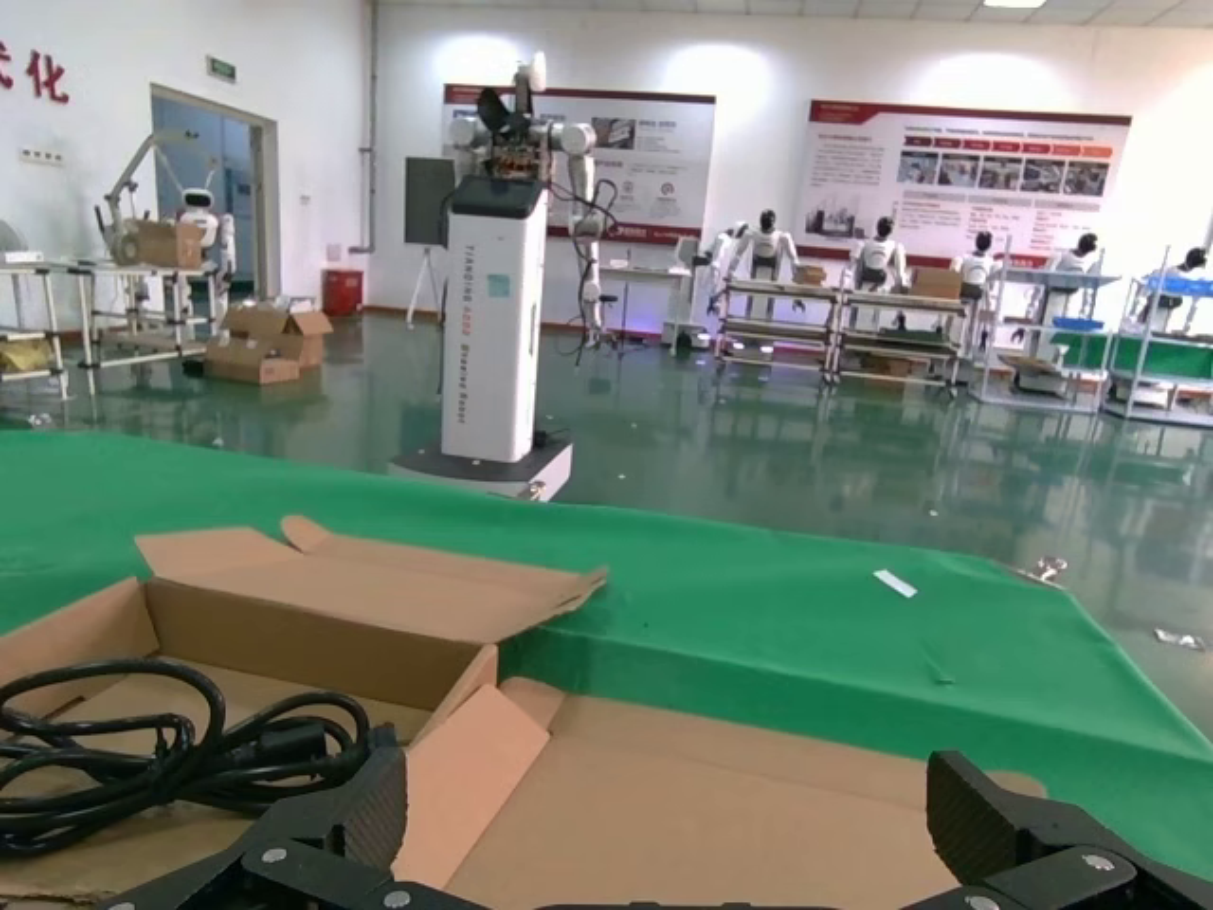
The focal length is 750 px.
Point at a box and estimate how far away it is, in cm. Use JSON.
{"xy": [165, 245], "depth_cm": 460.5}
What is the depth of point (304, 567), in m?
0.588
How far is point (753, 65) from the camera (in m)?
5.889
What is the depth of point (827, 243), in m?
6.092
